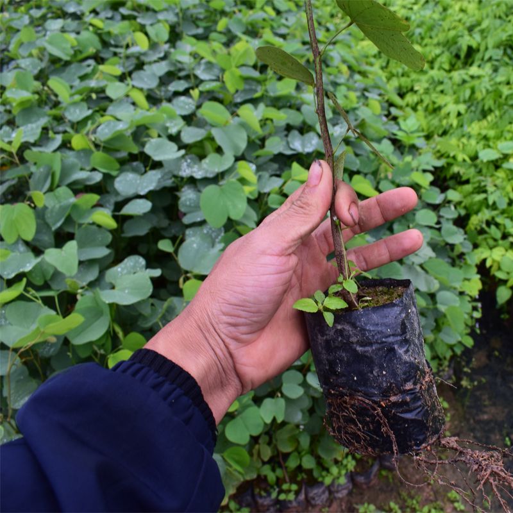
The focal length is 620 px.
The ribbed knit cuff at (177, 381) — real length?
2.8 inches.
